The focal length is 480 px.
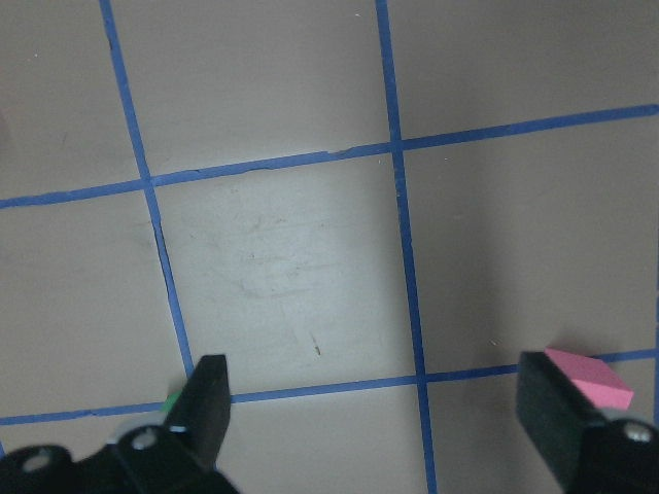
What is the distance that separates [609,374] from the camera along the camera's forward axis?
44.8cm

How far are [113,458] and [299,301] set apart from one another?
386mm

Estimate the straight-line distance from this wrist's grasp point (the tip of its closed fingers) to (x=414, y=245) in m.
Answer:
0.311

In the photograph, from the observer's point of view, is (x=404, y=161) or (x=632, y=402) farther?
(x=632, y=402)

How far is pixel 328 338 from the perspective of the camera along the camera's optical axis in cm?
48.8

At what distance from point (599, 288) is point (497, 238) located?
0.112 metres

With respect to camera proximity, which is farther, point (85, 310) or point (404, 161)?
point (85, 310)

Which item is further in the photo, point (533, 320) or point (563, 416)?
point (533, 320)

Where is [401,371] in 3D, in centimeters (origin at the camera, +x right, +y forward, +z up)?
(6.5, 49.4, -12.9)

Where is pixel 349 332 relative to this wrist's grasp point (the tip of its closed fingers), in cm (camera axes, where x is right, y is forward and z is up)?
(0.0, 32.7, -5.0)

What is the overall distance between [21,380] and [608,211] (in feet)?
2.030

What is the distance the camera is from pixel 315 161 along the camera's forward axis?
44.5 centimetres

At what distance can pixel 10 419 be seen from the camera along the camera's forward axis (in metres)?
0.527

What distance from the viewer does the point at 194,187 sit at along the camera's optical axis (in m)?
0.456

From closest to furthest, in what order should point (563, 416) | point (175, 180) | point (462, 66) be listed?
point (563, 416) < point (462, 66) < point (175, 180)

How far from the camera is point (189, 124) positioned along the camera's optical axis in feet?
1.448

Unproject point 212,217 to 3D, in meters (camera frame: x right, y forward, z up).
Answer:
(-0.120, 0.462, 0.027)

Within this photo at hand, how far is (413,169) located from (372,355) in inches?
7.55

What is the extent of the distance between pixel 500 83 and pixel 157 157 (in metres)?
0.319

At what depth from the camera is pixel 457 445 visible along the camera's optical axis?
20.17 inches

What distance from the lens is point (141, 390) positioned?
0.512 m

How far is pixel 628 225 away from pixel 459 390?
0.746 feet

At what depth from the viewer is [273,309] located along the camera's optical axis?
0.483 meters

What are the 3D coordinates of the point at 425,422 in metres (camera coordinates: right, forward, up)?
(0.093, 0.507, -0.187)

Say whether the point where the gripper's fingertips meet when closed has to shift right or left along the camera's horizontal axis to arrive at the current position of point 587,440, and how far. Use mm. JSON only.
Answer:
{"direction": "right", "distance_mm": 43}

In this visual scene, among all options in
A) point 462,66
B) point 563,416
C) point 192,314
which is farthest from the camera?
point 192,314

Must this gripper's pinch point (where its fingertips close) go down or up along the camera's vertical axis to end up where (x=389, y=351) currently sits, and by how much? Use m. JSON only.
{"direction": "down", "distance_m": 0.069}
